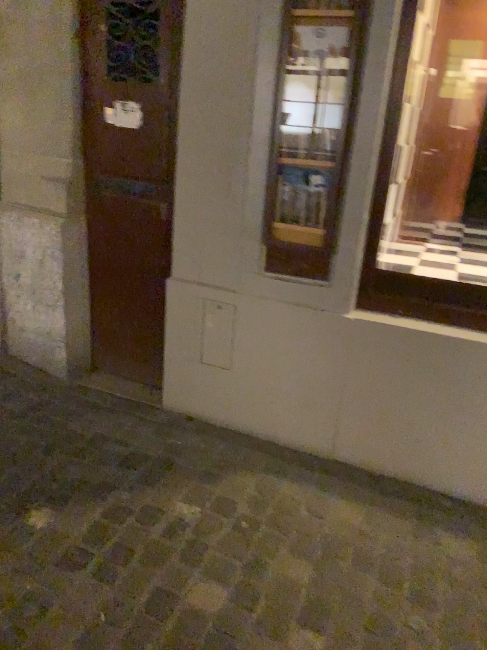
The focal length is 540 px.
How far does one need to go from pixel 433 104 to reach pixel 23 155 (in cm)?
183

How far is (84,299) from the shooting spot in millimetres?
2660

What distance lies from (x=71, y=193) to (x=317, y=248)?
118 centimetres

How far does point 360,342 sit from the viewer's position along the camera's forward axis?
203 centimetres

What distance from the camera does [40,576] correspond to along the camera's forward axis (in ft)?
5.19

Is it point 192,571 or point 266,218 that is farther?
point 266,218

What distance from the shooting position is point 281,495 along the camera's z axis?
78.5 inches

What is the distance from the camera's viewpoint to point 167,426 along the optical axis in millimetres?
2350

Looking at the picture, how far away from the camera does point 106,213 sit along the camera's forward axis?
8.18ft

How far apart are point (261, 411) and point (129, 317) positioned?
0.81 metres

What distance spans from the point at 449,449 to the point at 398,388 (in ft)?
0.97

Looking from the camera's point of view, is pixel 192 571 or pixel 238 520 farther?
pixel 238 520

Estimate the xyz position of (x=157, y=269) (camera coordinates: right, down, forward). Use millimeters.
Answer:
(-386, -221, 2443)

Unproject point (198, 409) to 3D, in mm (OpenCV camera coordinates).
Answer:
(-198, 403, 2391)

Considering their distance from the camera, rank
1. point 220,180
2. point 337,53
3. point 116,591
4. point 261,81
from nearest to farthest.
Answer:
point 116,591 < point 337,53 < point 261,81 < point 220,180

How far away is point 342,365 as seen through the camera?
2082 millimetres

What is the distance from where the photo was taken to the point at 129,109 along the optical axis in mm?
2273

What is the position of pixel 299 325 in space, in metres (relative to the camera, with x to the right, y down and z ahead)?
(0.22, 0.03, 2.10)

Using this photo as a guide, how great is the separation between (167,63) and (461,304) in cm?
147

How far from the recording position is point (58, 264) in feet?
8.22

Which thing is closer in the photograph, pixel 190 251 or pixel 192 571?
pixel 192 571

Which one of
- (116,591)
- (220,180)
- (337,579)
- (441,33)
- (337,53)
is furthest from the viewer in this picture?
(441,33)

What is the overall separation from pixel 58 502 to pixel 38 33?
1.92m
